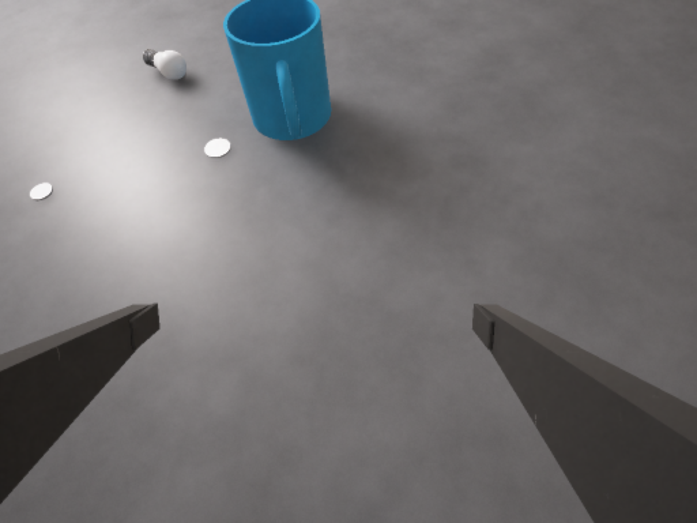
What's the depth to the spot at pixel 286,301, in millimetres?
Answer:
The depth is 311 millimetres.
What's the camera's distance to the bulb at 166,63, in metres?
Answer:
Approximately 0.441 metres.
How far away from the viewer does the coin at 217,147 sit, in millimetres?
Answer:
Close to 400 millimetres.
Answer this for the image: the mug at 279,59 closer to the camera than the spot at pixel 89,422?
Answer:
nope
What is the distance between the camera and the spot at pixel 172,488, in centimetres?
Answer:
That's 25.0 centimetres.
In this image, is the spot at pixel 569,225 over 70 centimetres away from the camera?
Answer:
nope
